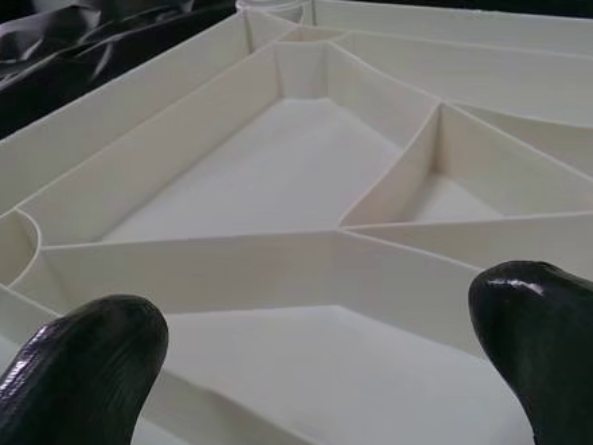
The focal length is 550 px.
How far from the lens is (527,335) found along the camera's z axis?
85 millimetres

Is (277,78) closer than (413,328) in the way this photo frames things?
No

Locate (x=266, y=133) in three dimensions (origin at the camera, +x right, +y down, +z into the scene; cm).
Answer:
(-1.5, -4.4, 27.3)

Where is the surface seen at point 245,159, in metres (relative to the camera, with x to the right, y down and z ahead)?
(-0.024, -0.029, 0.254)

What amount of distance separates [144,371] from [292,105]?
0.23 meters

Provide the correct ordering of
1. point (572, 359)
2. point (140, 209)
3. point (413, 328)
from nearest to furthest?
point (572, 359) → point (413, 328) → point (140, 209)

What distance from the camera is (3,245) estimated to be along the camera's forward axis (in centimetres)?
18.2

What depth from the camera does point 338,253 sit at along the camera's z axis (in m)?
0.16

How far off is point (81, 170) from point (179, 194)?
0.144 ft

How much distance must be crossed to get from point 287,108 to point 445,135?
100 mm

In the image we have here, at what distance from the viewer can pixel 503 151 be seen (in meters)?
0.20

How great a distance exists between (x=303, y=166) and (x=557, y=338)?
17.7 centimetres

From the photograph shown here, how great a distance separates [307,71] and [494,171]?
12.4 cm

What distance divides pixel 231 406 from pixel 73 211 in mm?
117

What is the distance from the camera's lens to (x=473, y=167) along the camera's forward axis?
0.21 meters

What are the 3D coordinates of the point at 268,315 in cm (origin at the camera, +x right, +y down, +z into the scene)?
(-0.9, 3.0, 17.3)

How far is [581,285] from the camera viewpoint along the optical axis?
0.08 meters

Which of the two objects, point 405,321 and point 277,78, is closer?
point 405,321

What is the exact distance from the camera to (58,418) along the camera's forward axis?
6.2 centimetres

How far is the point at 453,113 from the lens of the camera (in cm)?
21.7

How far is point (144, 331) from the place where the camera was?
0.09 metres

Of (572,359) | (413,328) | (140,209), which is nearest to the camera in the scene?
(572,359)
